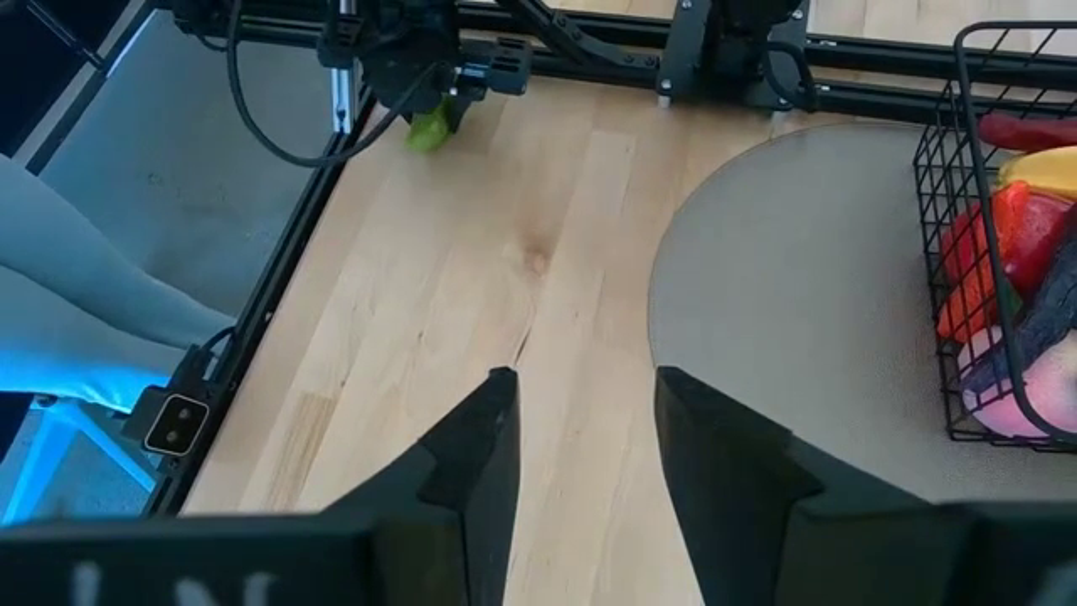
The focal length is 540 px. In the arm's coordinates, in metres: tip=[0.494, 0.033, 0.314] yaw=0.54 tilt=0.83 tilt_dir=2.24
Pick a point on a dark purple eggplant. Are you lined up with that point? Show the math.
Dark purple eggplant: at (1049, 322)
Spot straight below the gripper: (611, 523)
Error right in the image: about 0.259 m
Error up in the image: about 0.100 m
Image right, in the arm's axes = (cos(yaw), sin(yaw)) = (cos(0.54), sin(0.54)) = (0.858, 0.514)
Image up, in the arm's axes = (-sin(yaw), cos(yaw)) = (-0.514, 0.858)
Move = error right * image right + error up * image up = 0.259 * (0.858, 0.514) + 0.100 * (-0.514, 0.858) = (0.171, 0.219) m
Target = tip + move = (0.494, 0.033) + (0.171, 0.219) = (0.665, 0.252) m
Length of the move = sqrt(0.171^2 + 0.219^2) = 0.278 m
Lined up (within 0.02 m)? 0.278 >= 0.02, so no
